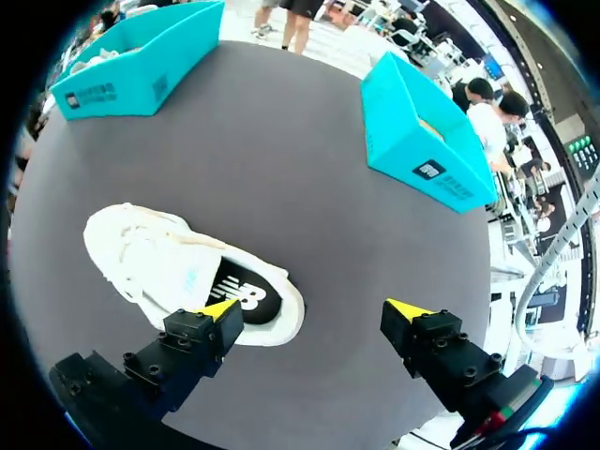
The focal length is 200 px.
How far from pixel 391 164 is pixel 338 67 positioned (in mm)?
355

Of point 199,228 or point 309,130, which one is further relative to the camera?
point 309,130

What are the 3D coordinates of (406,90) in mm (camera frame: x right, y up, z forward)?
(159, 240, 247)

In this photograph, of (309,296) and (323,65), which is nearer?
(309,296)

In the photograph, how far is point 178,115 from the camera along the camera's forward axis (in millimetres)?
233

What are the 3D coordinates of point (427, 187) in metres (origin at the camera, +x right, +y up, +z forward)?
(0.251, 0.097, 0.379)

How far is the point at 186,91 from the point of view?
0.243 meters

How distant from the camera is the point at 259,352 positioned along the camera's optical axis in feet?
0.720

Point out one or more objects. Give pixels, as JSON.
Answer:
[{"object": "shoe", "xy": [178, 267]}]

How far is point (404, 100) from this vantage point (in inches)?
9.92

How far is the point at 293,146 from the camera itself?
300 millimetres

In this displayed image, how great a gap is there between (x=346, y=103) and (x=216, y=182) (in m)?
0.333

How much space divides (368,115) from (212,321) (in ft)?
1.453

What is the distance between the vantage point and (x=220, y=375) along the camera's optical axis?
0.626 ft

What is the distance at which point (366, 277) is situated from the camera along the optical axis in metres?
0.301

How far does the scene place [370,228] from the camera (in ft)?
1.059

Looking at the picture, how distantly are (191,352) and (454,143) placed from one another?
0.763m

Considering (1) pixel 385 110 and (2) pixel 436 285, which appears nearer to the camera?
(1) pixel 385 110
